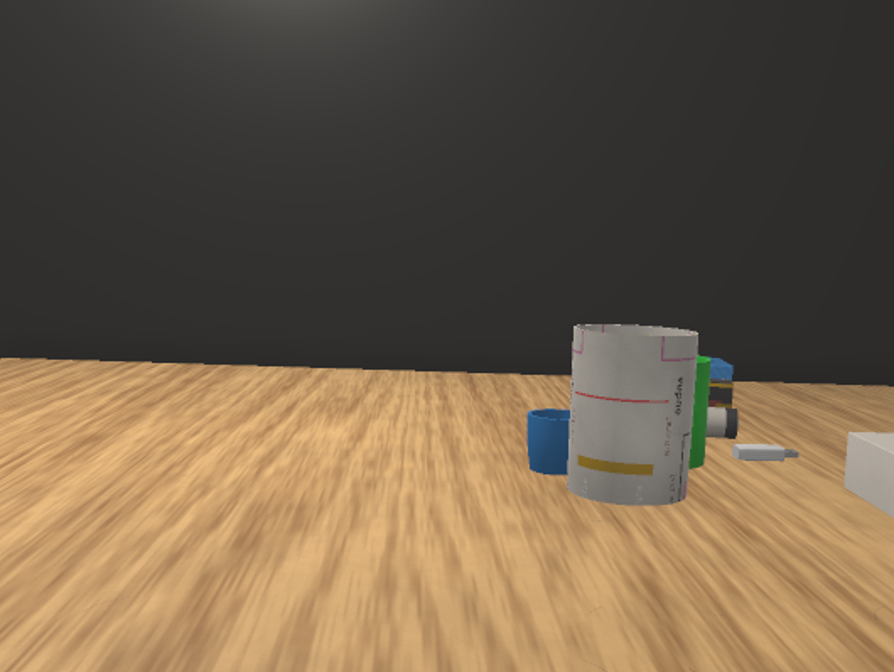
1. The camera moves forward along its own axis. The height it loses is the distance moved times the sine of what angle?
5 degrees
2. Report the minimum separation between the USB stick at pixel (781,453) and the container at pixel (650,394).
108mm
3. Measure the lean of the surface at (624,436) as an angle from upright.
1 degree
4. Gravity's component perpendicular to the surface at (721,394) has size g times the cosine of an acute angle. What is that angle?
90 degrees
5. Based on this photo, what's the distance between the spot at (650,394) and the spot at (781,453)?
207mm
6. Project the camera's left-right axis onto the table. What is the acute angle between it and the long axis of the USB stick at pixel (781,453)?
3 degrees
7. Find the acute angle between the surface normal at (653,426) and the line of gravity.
89 degrees
